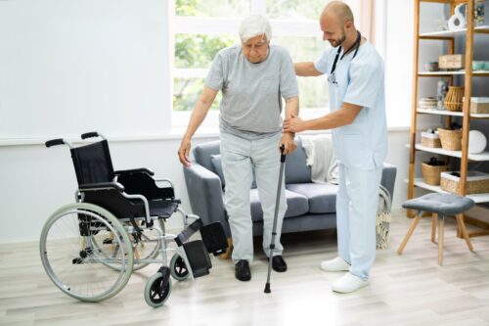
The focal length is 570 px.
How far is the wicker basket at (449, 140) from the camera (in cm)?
409.0
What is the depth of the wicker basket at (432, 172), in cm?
436.3
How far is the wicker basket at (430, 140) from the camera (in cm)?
431.6
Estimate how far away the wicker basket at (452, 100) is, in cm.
406.6
